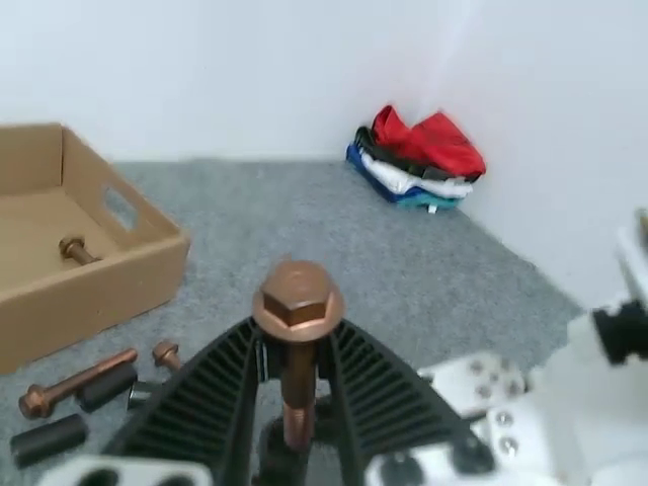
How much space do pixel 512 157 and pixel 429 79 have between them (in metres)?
0.20

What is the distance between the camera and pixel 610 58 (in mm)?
591

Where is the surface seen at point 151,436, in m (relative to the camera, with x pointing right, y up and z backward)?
(-0.032, -0.036, -0.085)

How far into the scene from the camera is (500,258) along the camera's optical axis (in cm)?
68.8

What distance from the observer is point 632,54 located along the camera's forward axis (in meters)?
0.57

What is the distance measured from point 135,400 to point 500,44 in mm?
689

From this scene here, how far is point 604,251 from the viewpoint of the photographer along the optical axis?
2.076ft

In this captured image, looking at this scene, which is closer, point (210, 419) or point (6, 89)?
point (210, 419)

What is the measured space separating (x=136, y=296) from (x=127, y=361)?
52 millimetres

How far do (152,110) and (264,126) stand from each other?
158 millimetres

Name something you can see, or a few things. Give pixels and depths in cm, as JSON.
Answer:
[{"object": "copper bolt", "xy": [297, 321], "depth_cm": 10.9}]

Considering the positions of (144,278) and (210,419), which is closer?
(210,419)

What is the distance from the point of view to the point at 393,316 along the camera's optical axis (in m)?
0.48

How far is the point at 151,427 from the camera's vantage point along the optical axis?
86 mm

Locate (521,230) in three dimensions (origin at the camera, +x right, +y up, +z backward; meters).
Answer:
(0.310, 0.020, -0.714)

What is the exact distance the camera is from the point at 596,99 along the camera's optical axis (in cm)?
61.1

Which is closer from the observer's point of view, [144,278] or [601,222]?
[144,278]

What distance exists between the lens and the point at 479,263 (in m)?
0.65
